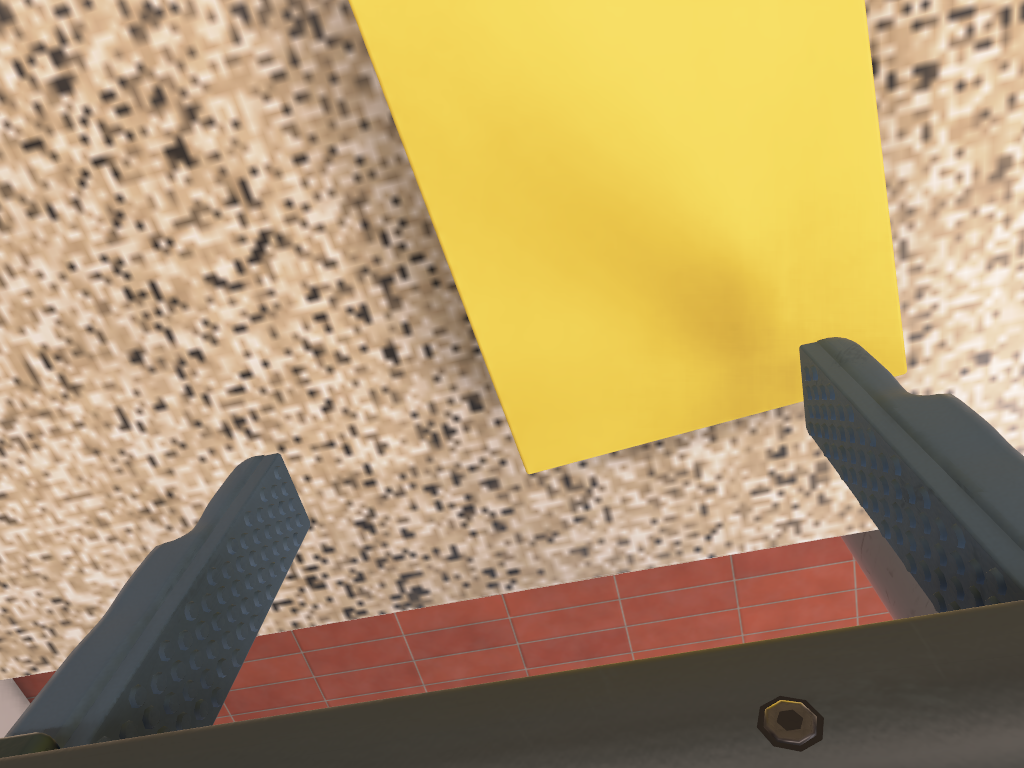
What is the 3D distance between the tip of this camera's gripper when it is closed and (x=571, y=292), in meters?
0.03

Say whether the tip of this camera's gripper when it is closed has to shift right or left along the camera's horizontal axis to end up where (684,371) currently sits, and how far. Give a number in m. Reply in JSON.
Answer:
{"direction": "right", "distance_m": 0.034}

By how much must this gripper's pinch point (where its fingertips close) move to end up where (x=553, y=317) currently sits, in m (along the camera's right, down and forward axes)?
(0.004, -0.027, 0.004)

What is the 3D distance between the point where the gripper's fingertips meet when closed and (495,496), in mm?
64

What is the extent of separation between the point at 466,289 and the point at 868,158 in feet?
0.28

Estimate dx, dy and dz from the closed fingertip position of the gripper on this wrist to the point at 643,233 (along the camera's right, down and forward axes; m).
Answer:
(0.022, -0.043, -0.005)

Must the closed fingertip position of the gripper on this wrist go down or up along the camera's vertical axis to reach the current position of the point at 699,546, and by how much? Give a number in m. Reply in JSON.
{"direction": "down", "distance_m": 0.038}

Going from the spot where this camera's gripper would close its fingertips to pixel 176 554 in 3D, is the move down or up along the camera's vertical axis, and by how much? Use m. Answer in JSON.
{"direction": "down", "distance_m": 0.018}

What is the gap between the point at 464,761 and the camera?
58mm

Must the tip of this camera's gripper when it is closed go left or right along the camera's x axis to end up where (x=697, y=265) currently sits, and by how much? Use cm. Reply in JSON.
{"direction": "right", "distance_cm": 3.4}

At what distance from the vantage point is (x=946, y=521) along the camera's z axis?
0.09 m

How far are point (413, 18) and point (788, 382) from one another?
0.11m

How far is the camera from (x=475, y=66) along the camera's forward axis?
0.14m

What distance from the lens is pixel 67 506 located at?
0.22 metres

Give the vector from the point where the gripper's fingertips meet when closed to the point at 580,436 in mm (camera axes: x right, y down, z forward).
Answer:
(11, 0, 16)

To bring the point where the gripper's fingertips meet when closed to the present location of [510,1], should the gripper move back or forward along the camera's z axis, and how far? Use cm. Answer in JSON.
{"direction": "back", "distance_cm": 2.2}

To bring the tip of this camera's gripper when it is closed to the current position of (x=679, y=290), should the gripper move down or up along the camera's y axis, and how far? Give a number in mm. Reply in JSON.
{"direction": "up", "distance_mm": 32}

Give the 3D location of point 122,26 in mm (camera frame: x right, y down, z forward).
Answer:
(-89, -82, 162)

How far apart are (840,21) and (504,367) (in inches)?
3.69

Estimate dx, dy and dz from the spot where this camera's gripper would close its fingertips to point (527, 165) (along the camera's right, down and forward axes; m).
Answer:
(-0.002, -0.056, -0.010)
